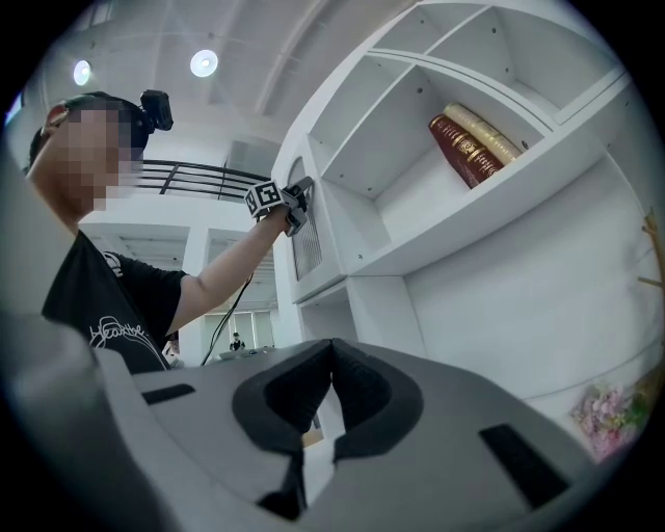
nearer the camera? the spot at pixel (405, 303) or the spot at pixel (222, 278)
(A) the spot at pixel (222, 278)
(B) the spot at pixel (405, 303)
A
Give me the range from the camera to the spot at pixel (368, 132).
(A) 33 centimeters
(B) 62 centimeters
A
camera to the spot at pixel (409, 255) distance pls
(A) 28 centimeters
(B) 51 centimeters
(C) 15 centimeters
A
